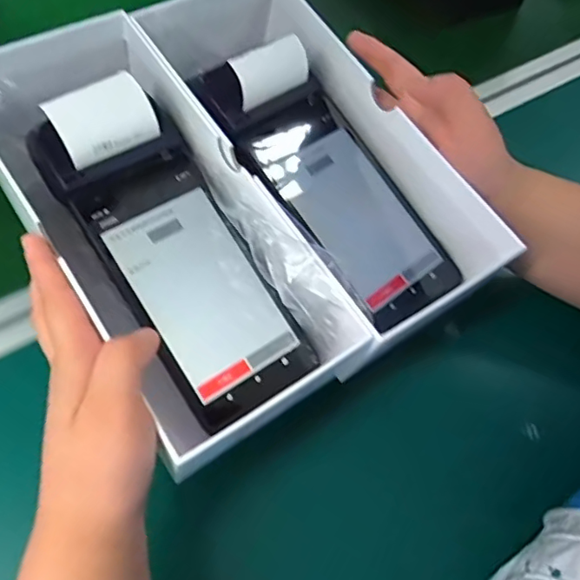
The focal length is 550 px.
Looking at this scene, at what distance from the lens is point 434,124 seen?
336 millimetres

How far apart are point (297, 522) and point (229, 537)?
0.043 metres

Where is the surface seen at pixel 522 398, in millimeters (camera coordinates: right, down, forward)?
(168, 79, 403)

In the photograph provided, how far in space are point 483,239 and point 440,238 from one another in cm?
3.6

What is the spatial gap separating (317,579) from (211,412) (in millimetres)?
127

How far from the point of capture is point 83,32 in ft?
1.136

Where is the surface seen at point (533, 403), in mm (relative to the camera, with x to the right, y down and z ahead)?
(177, 82, 404)

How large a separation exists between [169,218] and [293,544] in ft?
0.705

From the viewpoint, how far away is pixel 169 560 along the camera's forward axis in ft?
1.052

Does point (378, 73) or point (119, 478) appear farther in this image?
point (378, 73)

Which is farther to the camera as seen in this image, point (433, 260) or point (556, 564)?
point (433, 260)

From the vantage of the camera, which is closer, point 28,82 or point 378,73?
point 28,82

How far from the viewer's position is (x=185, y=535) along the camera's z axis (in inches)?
12.89

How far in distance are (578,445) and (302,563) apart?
0.214 m

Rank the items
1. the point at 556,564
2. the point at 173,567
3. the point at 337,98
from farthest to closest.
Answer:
the point at 337,98, the point at 173,567, the point at 556,564

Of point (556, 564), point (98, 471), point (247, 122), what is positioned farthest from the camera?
point (247, 122)

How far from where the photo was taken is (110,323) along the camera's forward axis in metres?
0.322

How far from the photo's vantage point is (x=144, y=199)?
328 millimetres

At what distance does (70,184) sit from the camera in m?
0.311

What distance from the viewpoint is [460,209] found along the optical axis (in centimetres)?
35.5

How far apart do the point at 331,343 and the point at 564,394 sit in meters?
0.208

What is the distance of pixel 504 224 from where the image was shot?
332mm

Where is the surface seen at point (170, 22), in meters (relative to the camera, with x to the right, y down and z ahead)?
(-0.080, -0.180, 0.366)
